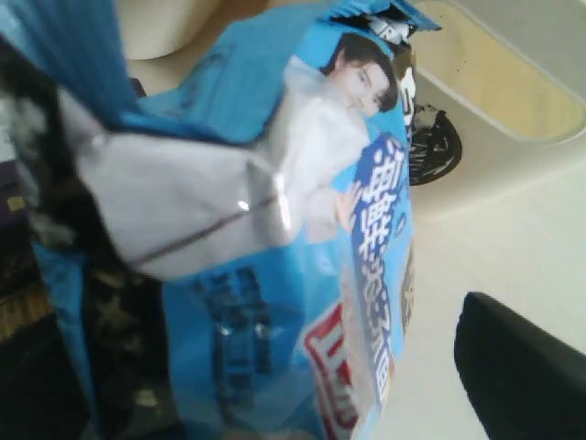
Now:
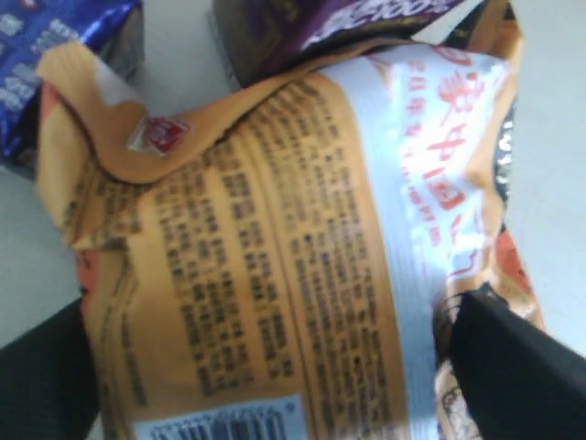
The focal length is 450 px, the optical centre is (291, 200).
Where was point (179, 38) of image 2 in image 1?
out of view
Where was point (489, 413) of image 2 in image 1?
on the gripper
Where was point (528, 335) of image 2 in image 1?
on the gripper
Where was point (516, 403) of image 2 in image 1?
on the gripper
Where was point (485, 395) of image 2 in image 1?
on the gripper
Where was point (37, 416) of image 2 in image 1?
on the gripper
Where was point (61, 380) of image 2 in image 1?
on the gripper
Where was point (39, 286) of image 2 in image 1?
out of view
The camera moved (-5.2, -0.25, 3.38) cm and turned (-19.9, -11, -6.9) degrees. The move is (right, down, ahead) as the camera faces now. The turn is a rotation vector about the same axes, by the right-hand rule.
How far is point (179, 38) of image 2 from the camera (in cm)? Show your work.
Same point in image 1: out of view, so can't triangulate
Estimated depth: about 13.6 cm
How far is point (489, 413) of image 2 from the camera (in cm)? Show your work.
Same point in image 1: it moves with the camera, so can't triangulate
Estimated depth: about 10.1 cm
